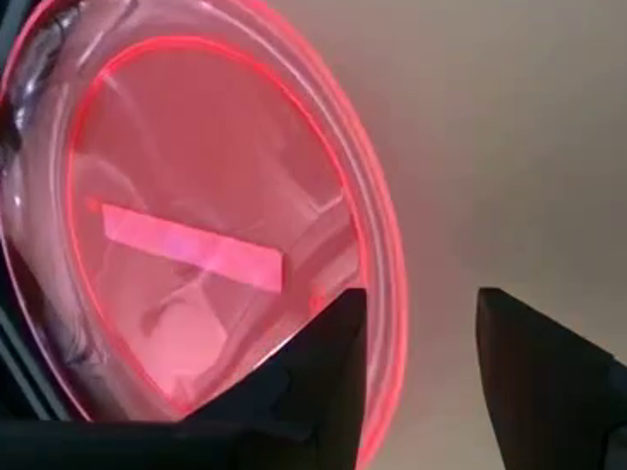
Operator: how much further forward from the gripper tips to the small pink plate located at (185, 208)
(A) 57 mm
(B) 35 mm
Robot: (A)
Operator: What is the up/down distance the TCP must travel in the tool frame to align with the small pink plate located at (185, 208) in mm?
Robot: Up by 1 mm.
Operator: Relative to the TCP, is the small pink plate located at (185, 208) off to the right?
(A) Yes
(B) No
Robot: (B)
